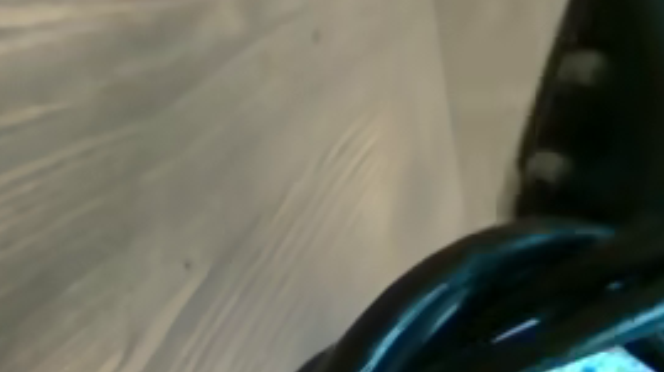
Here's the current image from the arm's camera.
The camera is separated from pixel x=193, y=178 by 0.357 m.
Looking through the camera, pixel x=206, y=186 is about 0.366 m away.
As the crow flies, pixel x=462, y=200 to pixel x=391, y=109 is 0.319 m.
